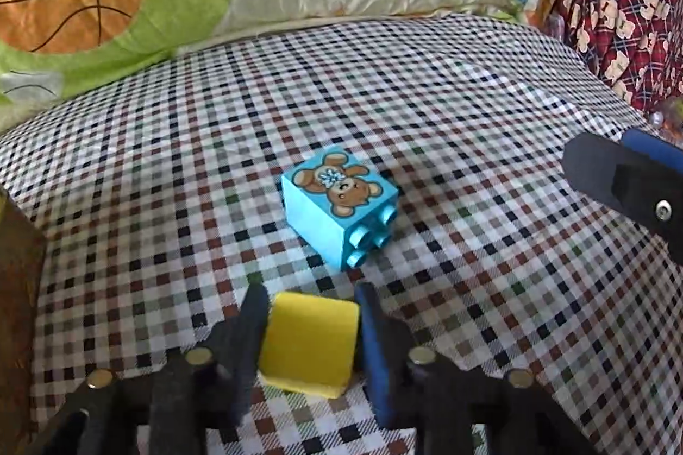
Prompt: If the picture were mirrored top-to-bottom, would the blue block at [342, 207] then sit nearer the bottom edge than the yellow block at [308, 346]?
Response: yes

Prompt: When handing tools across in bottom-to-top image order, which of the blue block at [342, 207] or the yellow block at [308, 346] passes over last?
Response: the blue block

